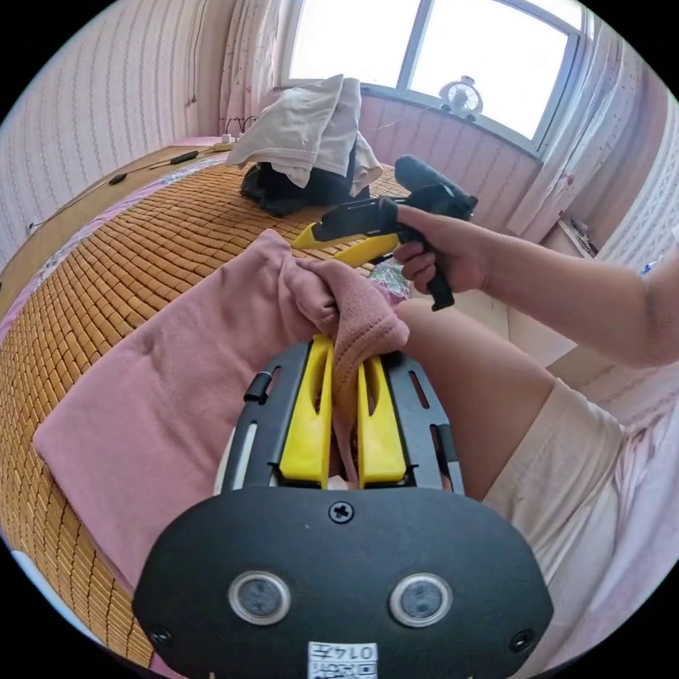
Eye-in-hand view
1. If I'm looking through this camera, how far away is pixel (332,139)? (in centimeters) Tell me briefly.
Pixel (332,139) sits 44.4 centimeters from the camera.
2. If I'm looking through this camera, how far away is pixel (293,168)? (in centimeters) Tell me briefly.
Pixel (293,168) sits 44.7 centimeters from the camera.
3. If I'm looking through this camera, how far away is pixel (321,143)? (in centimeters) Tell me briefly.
Pixel (321,143) sits 44.0 centimeters from the camera.
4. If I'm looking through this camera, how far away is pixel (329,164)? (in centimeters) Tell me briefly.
Pixel (329,164) sits 46.4 centimeters from the camera.
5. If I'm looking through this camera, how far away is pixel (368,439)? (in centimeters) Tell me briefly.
Pixel (368,439) sits 7.1 centimeters from the camera.
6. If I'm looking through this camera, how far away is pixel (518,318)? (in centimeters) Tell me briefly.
Pixel (518,318) sits 125.1 centimeters from the camera.
